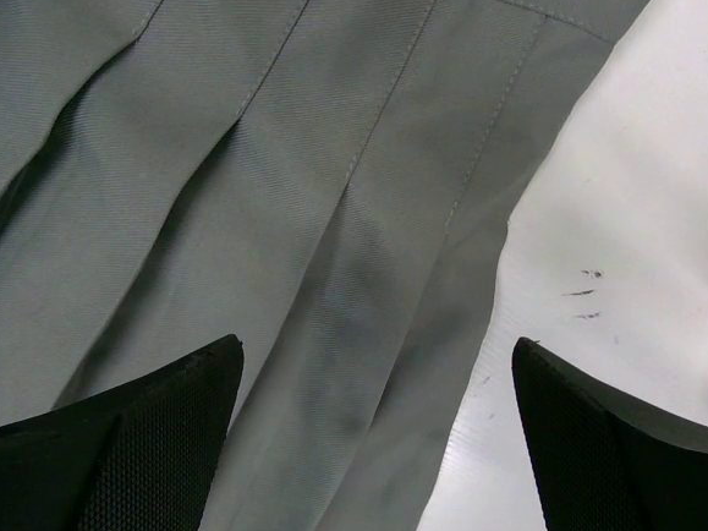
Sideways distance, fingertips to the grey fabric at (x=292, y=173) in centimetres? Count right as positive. -3.9
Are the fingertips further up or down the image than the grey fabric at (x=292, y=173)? down
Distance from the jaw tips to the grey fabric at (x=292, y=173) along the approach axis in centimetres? 9.0
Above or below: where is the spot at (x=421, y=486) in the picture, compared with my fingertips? below
